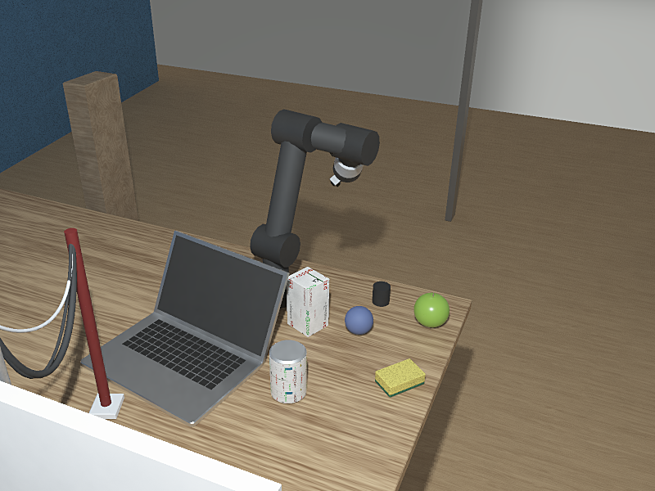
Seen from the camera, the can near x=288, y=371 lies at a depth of one hundred twenty-six centimetres.
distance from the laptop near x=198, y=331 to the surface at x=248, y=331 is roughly fourteen centimetres
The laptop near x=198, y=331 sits one hundred forty-eight centimetres from the camera.
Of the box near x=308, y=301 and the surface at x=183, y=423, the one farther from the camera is the box near x=308, y=301.
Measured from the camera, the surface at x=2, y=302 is one hundred fifty-nine centimetres away.
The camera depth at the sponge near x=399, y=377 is one hundred thirty-three centimetres.
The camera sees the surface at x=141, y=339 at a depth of one hundred forty-six centimetres.
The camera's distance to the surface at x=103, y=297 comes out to one hundred sixty-two centimetres.
